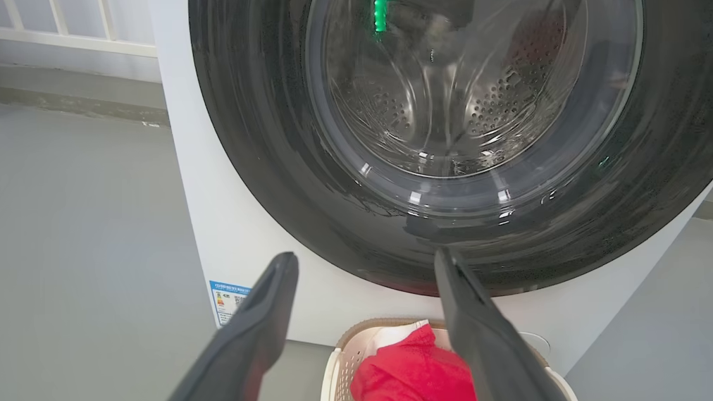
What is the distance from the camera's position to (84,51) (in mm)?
1163

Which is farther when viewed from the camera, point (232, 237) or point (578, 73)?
point (232, 237)

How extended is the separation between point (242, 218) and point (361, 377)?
25.0 cm

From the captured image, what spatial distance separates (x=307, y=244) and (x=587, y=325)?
400mm

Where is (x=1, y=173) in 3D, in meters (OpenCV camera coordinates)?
(-0.887, -0.067, 0.867)

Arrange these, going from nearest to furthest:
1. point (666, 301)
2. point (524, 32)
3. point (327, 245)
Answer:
point (524, 32)
point (327, 245)
point (666, 301)

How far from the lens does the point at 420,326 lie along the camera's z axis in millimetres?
441

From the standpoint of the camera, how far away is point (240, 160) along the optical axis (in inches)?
13.71

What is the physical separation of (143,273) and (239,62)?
1.769 ft

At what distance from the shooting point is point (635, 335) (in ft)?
2.078

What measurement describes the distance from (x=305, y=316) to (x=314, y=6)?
40.9cm

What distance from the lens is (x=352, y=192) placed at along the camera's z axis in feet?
1.214

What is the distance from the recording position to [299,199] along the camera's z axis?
1.188 ft

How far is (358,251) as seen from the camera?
383 mm

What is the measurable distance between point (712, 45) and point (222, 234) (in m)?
0.511

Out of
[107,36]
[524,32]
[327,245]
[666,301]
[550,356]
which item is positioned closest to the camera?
[524,32]

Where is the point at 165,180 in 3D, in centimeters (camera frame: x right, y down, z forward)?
(-49.1, -5.3, 91.1)

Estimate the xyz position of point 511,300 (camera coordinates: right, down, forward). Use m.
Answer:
(0.207, 0.134, 0.447)

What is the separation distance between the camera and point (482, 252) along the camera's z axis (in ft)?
1.189

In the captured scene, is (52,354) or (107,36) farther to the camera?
(107,36)

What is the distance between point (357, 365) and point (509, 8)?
17.20 inches

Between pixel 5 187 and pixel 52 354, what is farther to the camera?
pixel 5 187

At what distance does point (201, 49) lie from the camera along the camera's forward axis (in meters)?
0.286
